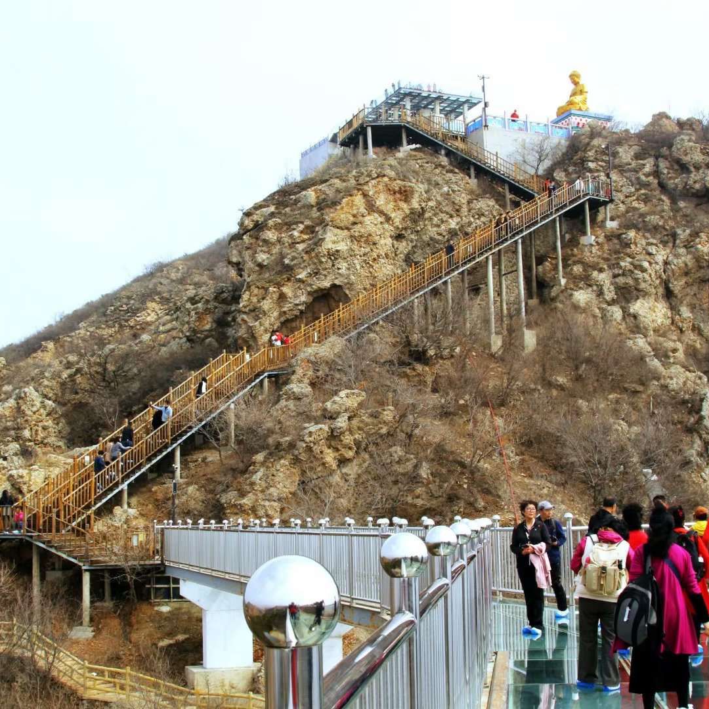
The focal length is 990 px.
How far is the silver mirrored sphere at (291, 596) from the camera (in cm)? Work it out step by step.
Edges: (242, 602), (340, 602)
Physical size ≈ 23.1 cm
Apparent size = 340 − 242 = 98 px
Distance from the camera = focal length × physical size ÷ apparent size = 990 × 23.1 ÷ 98 = 233.4 cm
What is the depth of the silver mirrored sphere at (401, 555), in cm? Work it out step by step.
Edges: (379, 555), (428, 555)
Physical size ≈ 22.6 cm
Apparent size = 428 − 379 = 49 px
Distance from the camera = focal length × physical size ÷ apparent size = 990 × 22.6 ÷ 49 = 456.6 cm
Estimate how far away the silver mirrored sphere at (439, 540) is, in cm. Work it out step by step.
Edges: (424, 540), (458, 540)
Physical size ≈ 21.1 cm
Apparent size = 458 − 424 = 34 px
Distance from the camera = focal length × physical size ÷ apparent size = 990 × 21.1 ÷ 34 = 614.4 cm
